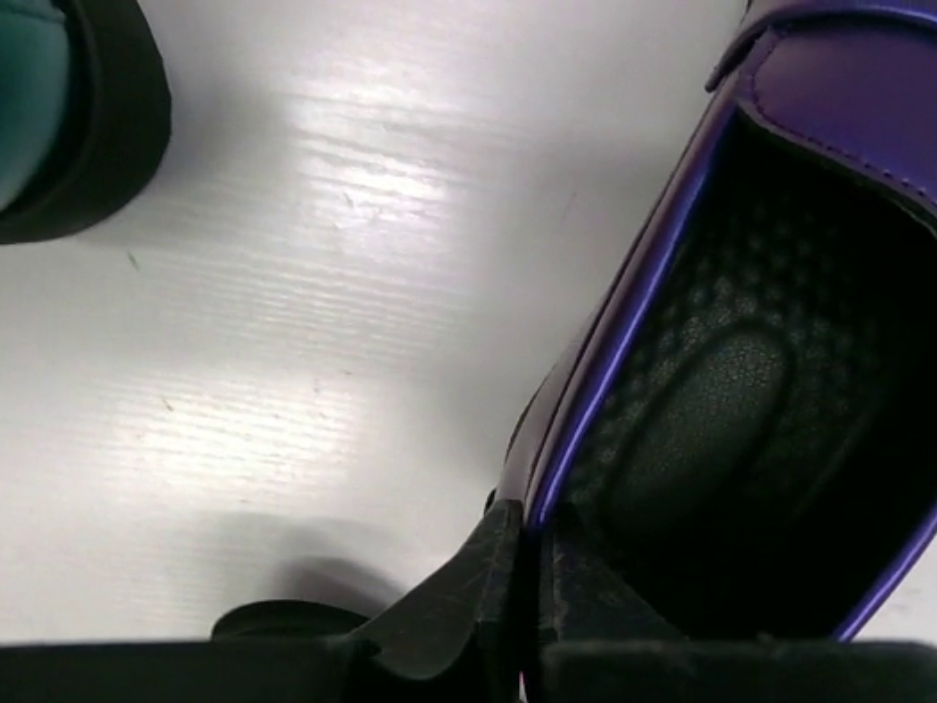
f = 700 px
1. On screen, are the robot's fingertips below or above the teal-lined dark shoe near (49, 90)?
Below
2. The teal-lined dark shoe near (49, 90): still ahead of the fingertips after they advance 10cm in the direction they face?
No
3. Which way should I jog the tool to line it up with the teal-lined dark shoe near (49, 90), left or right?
left
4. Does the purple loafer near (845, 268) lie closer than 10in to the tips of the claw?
Yes
